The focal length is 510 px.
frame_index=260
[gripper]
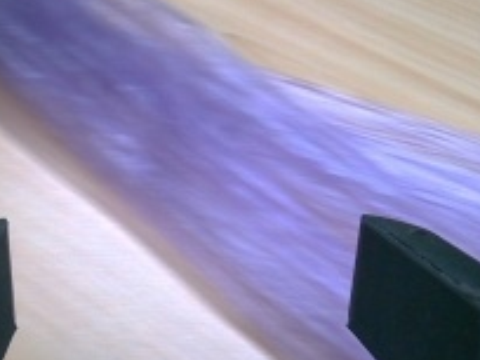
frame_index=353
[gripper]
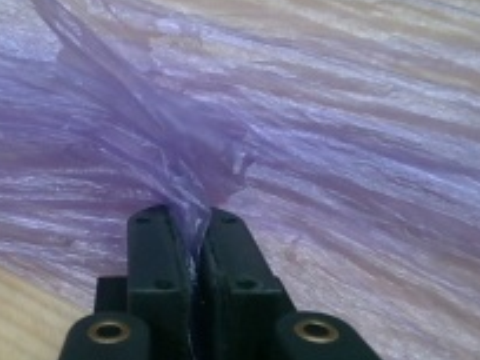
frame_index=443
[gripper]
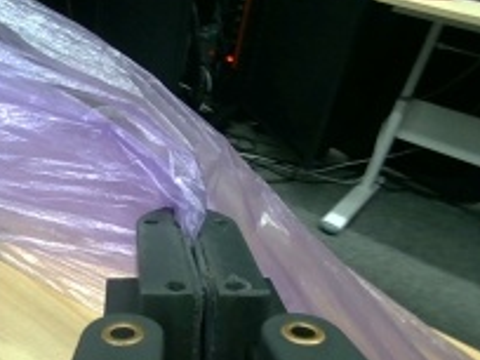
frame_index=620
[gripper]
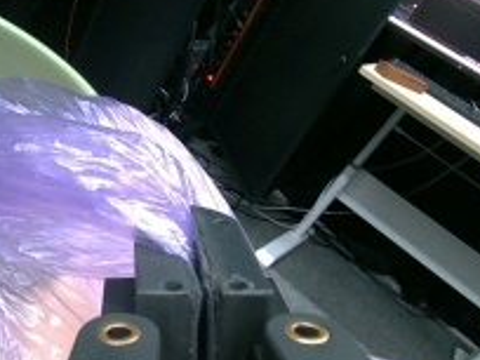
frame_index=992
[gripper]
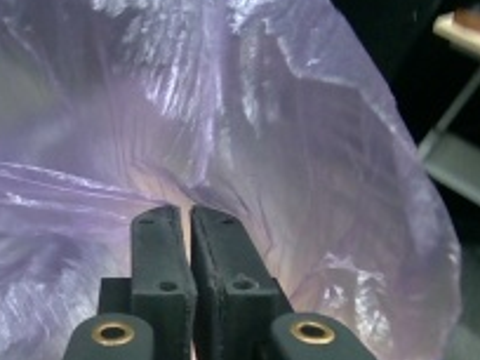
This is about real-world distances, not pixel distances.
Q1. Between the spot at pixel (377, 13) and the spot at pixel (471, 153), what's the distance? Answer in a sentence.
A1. My estimate is 22.7 inches.

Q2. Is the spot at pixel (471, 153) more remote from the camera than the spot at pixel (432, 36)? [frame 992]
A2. Yes

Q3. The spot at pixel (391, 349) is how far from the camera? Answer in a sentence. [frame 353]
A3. The depth is 4.5 inches.

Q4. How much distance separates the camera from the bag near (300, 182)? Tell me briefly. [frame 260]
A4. 8.0 inches from the camera.

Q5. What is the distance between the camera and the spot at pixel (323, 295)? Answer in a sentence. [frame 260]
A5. I'd say 6.7 inches.

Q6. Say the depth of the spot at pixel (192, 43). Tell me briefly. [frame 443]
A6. Depth: 72.8 inches.

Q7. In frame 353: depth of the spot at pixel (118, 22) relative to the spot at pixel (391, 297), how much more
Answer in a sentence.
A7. That's about 1.1 inches.

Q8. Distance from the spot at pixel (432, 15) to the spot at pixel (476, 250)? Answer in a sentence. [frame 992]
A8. That's roughly 38.4 inches.

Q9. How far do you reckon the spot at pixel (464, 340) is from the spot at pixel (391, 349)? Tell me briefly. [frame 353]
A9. Around 0.6 inches, point to point.

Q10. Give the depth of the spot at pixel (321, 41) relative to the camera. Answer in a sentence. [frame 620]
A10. That's 69.4 inches.

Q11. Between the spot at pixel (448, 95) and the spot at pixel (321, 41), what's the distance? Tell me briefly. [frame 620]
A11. Around 16.2 inches, point to point.

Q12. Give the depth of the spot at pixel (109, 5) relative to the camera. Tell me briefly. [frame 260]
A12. Maybe 10.1 inches.

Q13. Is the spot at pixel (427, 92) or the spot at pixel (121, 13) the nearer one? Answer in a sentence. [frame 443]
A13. The closer one is the spot at pixel (121, 13).

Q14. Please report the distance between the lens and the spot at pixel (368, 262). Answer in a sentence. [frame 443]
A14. It's roughly 65.5 inches from the lens.

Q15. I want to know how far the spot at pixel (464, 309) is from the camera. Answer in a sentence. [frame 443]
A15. The depth is 61.8 inches.

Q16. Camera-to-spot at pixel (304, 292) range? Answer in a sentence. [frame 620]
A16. The depth is 72.6 inches.

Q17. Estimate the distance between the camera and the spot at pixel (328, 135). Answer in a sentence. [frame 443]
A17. It's about 73.3 inches away.

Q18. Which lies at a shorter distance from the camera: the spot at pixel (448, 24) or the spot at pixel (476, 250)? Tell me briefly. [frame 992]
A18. the spot at pixel (448, 24)

